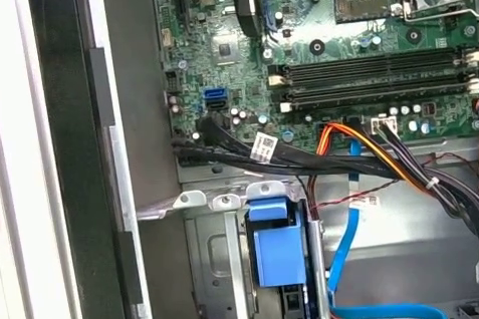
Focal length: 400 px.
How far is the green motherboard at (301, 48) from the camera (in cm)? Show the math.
Actual size ≈ 24.1 cm
Opposite edges: (162, 48), (477, 48)
Size in pixels = 477 - 162 = 315 px
Distance from the camera = focal length × actual size / size in pixels = 400 × 24.1 / 315 = 30.6 cm
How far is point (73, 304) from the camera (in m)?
0.170
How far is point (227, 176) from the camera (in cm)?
32.9
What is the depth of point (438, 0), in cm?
30.2
